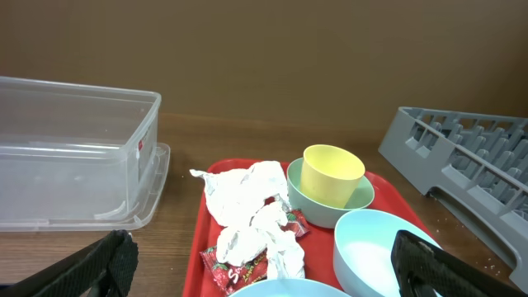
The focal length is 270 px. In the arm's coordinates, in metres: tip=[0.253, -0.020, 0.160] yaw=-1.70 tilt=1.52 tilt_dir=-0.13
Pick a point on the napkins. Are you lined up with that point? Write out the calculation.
Napkins: pixel (247, 194)
Spot straight below the gripper: below the image
Error right in the image: about -0.001 m
Error up in the image: about 0.224 m
Image right, in the arm's axes = (cos(yaw), sin(yaw)) = (cos(-1.70), sin(-1.70)) = (-0.129, -0.992)
Image up, in the arm's axes = (-sin(yaw), cos(yaw)) = (0.992, -0.129)
Move = error right * image right + error up * image up = -0.001 * (-0.129, -0.992) + 0.224 * (0.992, -0.129) = (0.222, -0.028) m
Goal = tip + move = (0.253, -0.020) + (0.222, -0.028) = (0.475, -0.048) m
Length of the move = sqrt(0.222^2 + (-0.028)^2) = 0.224 m
Lined up (within 0.02 m)? 0.224 >= 0.02, so no
